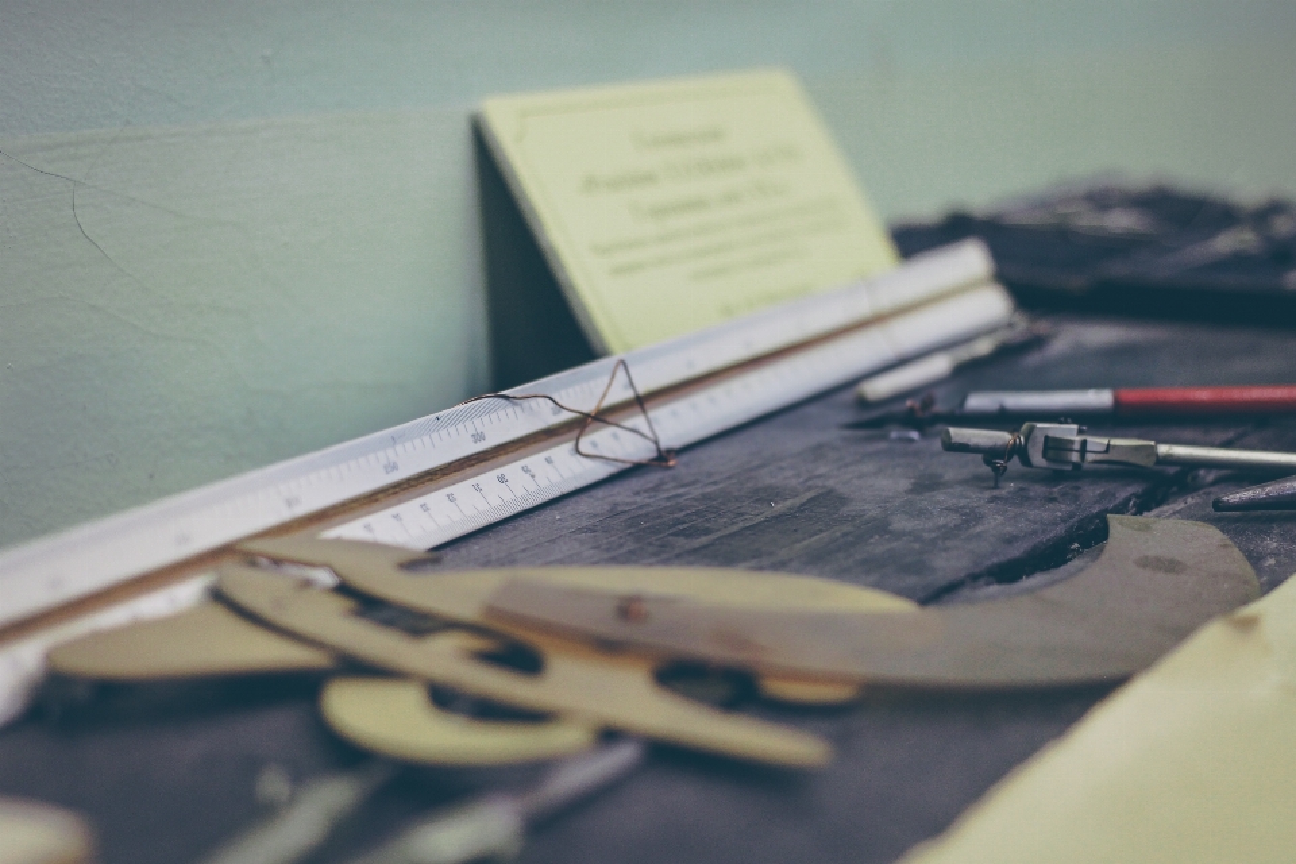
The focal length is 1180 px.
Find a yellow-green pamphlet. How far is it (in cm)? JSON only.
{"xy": [683, 200], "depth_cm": 32.4}
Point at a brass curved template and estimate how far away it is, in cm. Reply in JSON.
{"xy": [945, 640], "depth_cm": 17.6}
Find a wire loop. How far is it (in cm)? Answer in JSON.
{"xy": [593, 417], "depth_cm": 24.7}
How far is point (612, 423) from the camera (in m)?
0.250
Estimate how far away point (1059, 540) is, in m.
0.212
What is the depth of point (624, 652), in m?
0.172
